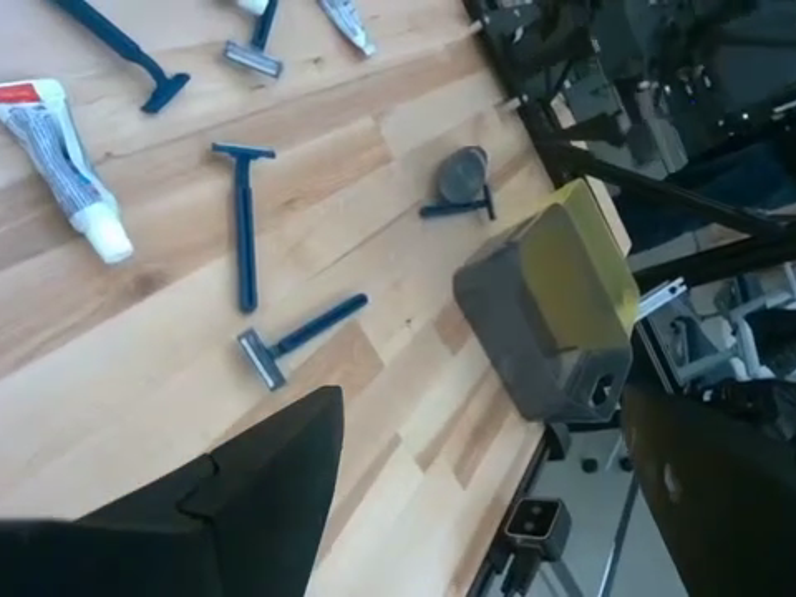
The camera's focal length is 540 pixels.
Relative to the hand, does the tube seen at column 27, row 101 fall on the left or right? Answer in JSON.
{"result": "left"}
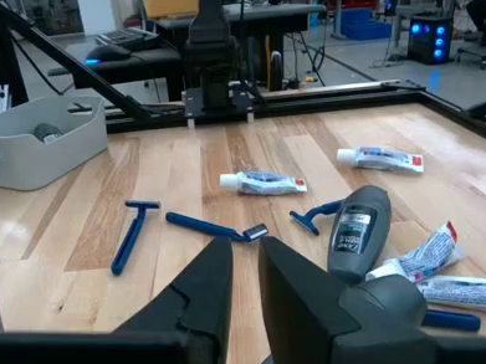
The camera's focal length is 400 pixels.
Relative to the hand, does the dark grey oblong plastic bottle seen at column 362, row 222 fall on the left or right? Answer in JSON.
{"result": "right"}
